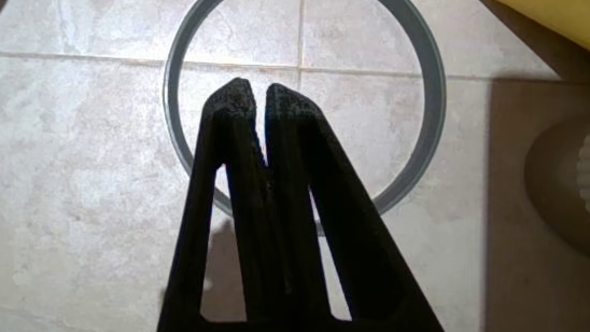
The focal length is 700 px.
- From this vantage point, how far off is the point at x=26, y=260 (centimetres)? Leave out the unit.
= 59.7
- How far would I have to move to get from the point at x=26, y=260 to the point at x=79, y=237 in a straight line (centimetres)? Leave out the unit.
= 5.1
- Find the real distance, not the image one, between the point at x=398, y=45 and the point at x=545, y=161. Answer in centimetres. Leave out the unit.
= 16.2
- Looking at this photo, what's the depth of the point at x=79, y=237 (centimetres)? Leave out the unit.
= 60.4
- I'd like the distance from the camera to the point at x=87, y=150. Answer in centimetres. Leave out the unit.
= 60.7
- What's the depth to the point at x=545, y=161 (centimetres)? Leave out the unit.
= 63.0
